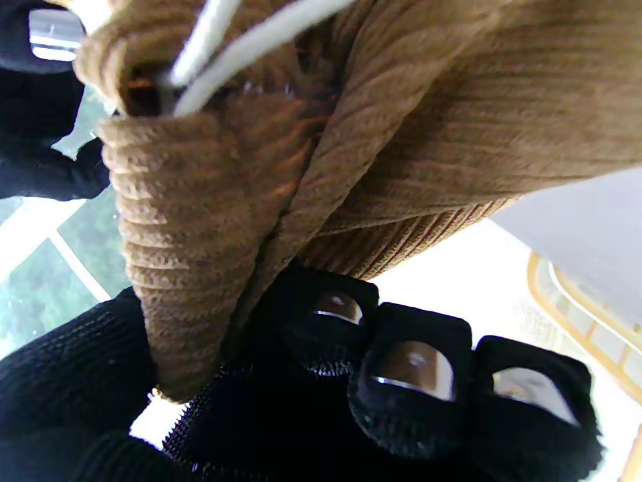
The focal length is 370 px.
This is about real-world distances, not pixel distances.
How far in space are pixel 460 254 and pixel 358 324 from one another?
38.3 centimetres

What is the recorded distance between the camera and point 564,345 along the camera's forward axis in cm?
41.1

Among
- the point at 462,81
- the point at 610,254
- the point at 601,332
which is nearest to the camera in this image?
the point at 462,81

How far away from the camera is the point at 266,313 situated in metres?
0.10

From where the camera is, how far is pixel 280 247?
96 mm

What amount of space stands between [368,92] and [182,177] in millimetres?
46

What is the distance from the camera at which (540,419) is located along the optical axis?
8.3 centimetres

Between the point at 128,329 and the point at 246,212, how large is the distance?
1.70 inches

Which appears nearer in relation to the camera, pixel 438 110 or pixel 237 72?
pixel 237 72

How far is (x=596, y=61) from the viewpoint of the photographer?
4.14 inches

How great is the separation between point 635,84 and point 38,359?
0.17m

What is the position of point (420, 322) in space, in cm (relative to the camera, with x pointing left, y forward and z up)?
(-2.7, 10.1, -2.2)

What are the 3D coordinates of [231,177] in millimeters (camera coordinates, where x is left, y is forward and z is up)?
(21, 84, 15)

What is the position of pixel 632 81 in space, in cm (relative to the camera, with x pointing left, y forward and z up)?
(-8.4, 10.7, 4.3)

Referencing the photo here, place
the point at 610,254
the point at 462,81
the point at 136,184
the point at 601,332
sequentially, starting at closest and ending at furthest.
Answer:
the point at 136,184 → the point at 462,81 → the point at 610,254 → the point at 601,332

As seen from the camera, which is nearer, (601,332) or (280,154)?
(280,154)

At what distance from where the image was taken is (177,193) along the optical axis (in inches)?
3.08

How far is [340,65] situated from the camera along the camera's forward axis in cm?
9.0

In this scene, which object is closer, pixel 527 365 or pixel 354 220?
pixel 527 365

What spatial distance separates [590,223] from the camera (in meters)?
0.35

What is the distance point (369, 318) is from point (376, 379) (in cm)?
1.9

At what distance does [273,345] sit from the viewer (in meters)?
0.10

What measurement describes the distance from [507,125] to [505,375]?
67 mm
